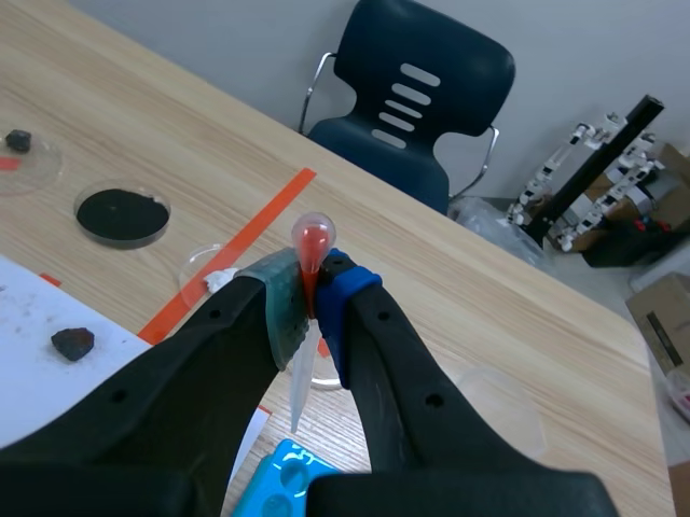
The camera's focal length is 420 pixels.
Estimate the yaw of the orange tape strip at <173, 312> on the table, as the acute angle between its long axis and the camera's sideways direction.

65 degrees

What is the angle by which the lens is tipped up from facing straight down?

44 degrees

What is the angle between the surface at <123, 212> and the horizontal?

1 degree

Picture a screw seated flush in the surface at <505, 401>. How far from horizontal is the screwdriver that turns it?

83 degrees

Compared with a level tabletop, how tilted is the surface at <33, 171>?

0 degrees

